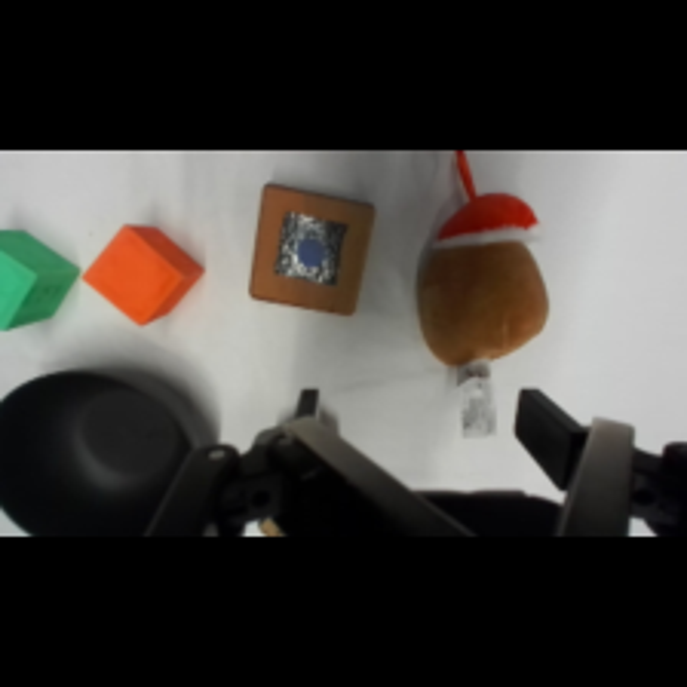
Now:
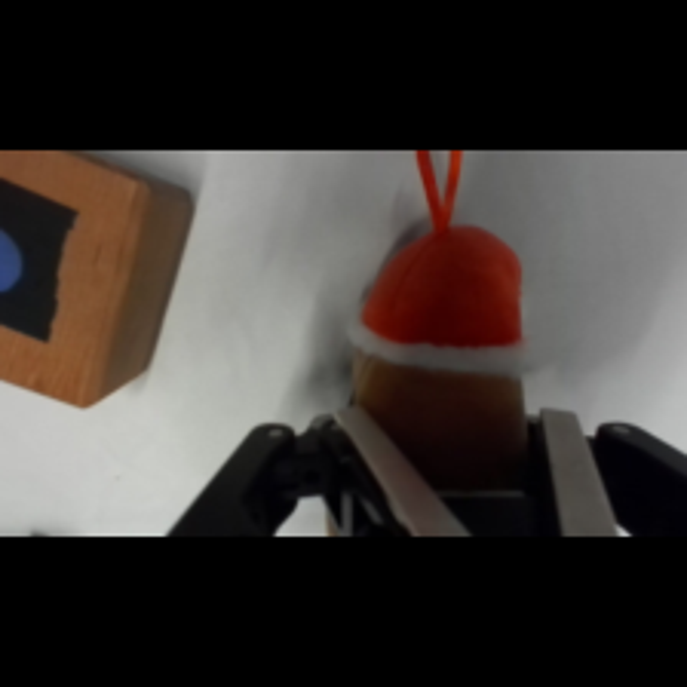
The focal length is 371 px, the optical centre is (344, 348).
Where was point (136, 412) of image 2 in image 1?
[350, 327]
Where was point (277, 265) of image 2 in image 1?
[414, 236]
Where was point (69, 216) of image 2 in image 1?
[345, 227]
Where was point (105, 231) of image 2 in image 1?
[360, 232]
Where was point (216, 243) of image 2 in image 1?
[384, 232]
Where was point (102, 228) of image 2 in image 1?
[358, 231]
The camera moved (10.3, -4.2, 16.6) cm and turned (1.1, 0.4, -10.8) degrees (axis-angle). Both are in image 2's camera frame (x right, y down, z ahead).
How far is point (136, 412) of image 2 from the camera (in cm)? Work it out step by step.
In image 1: (350, 327)
Lens distortion: small
Without the rotation = (350, 327) rotated by (-1.1, -0.4, 10.8) degrees = (351, 335)
Shift in x = 351 - 136 = 215 px
Pixels from centre = 351 - 344 = 7 px
Depth = (focal length × move right - pixels from centre × move ahead) / shift = (371 × 10.3 - 7 × 16.6) / 215 = (3821.3 - 116.2) / 215 = 3705.1 / 215 = 17.2 cm
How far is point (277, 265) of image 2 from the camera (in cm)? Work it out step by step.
In image 1: (414, 236)
Lens distortion: small
Without the rotation = (414, 236) rotated by (-1.1, -0.4, 10.8) degrees = (430, 259)
Shift in x = 430 - 277 = 153 px
Pixels from centre = 430 - 344 = 86 px
Depth = (focal length × move right - pixels from centre × move ahead) / shift = (371 × 10.3 - 86 × 16.6) / 153 = (3821.3 - 1427.6) / 153 = 2393.7 / 153 = 15.6 cm
